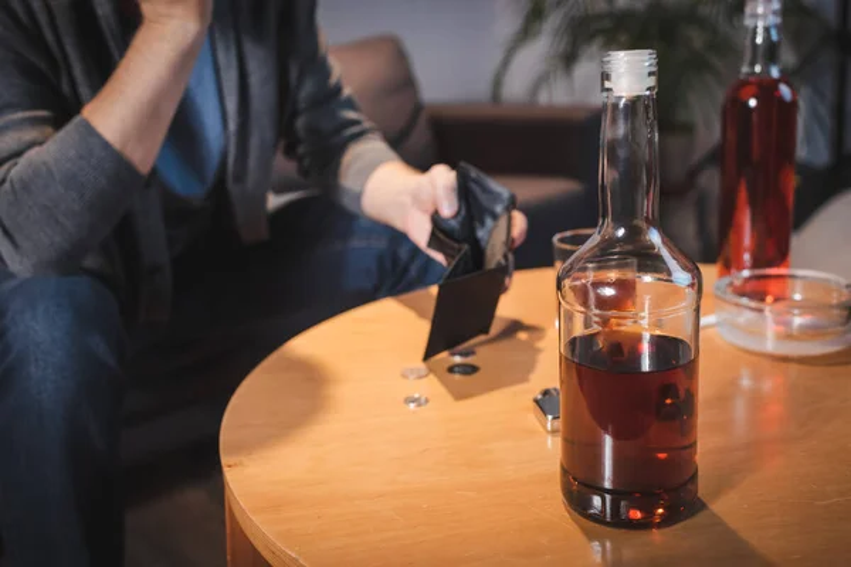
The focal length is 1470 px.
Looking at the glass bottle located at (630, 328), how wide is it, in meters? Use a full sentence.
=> To grasp the glass bottle located at (630, 328), the gripper must open about 0.090 meters.
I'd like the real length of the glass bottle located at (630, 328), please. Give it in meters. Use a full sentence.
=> Based on the photo, the length of the glass bottle located at (630, 328) is estimated at 0.311 meters.
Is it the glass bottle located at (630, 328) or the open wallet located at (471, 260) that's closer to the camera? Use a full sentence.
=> Depth-wise, of the glass bottle located at (630, 328) and the open wallet located at (471, 260), the nearer is the glass bottle.
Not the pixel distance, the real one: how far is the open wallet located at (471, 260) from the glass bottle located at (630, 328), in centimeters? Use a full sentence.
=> distance from the open wallet located at (471, 260) to the glass bottle located at (630, 328) is roughly 30.5 centimeters
